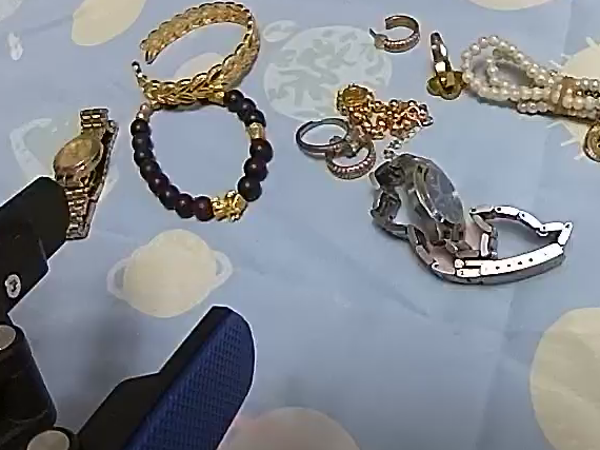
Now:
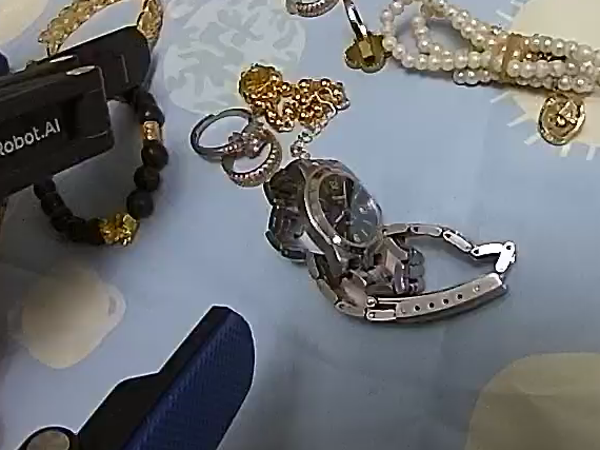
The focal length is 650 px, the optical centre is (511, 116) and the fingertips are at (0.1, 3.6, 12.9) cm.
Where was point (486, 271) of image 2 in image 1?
[550, 243]
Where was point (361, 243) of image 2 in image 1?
[451, 220]
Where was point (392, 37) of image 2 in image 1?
[469, 72]
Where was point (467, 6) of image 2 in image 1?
[530, 54]
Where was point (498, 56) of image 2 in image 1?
[555, 92]
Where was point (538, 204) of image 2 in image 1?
[585, 201]
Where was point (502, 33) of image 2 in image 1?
[558, 75]
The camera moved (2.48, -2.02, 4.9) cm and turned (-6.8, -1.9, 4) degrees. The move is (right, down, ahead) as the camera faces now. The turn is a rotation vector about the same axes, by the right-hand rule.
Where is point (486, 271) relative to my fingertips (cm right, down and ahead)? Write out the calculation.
Same point in image 1: (550, 243)
Lens distortion: small
With the camera's turn undone = (550, 243) rotated by (6.8, 1.9, -4) degrees = (577, 161)
Parallax in y = 161 − 271 = -110 px
Pixels from centre = 161 − 116 = 45 px
Depth = (focal length × move down − pixels from centre × move ahead) ÷ parallax = (650 × (-2.02) − 45 × 4.9) ÷ (-110) = (-1313 − 220.5) ÷ (-110) = -1533.5 ÷ (-110) = 13.9 cm
Right of the camera = (x − centre x) × depth ÷ focal length = (486 − 511) × 13.9 ÷ 650 = -0.5 cm
Down from the camera = (y − centre y) × depth ÷ focal length = (271 − 116) × 13.9 ÷ 650 = 3.3 cm
Offset = (right, down, depth) − fingertips = (-0.5, 3.3, 13.9) − (0.1, 3.6, 12.9) = (-0.6, -0.3, 1.0) cm
Is that point where the fingertips would close? maybe
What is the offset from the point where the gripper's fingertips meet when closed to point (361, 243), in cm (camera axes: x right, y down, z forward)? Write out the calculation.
Same point in image 1: (451, 220)
Lens distortion: small
With the camera's turn undone = (451, 220) rotated by (6.8, 1.9, -4) degrees = (478, 145)
Parallax in x = 478 − 361 = 117 px
Pixels from centre = 478 − 511 = -33 px
Depth = (focal length × move right − pixels from centre × move ahead) ÷ parallax = (650 × 2.48 − (-33) × 4.9) ÷ 117 = (1612 − (-161.7)) ÷ 117 = 1773.7 ÷ 117 = 15.2 cm
Right of the camera ≈ -3.6 cm
Down from the camera ≈ 3.1 cm
Offset = (right, down, depth) − fingertips = (-3.6, 3.1, 15.2) − (0.1, 3.6, 12.9) = (-3.7, -0.5, 2.3) cm
Is that point where the fingertips would close? no
